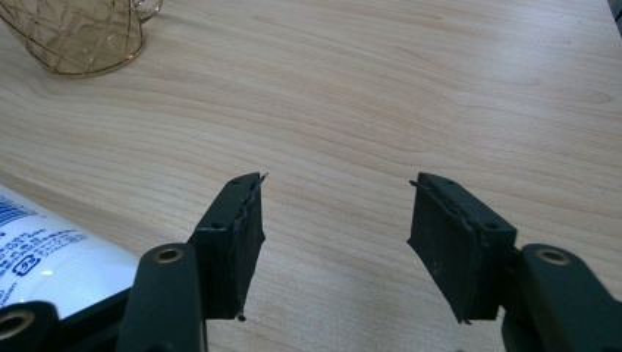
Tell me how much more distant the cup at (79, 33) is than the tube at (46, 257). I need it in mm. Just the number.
95
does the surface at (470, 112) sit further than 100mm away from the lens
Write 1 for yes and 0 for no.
1
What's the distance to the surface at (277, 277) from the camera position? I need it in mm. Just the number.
131
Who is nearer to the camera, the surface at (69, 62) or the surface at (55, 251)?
surface at (55, 251)
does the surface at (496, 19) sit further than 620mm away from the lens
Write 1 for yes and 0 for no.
0
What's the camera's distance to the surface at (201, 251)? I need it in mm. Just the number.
71
